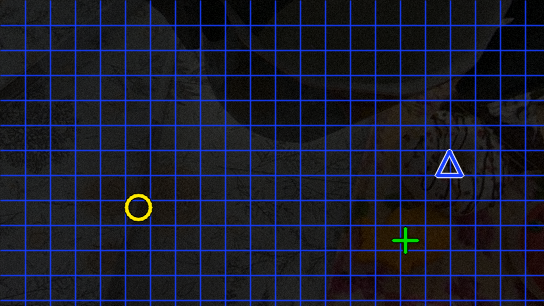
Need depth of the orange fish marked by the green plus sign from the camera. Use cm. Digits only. 26.6
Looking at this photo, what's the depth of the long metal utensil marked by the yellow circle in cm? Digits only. 28.3
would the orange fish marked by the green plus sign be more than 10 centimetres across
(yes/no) no
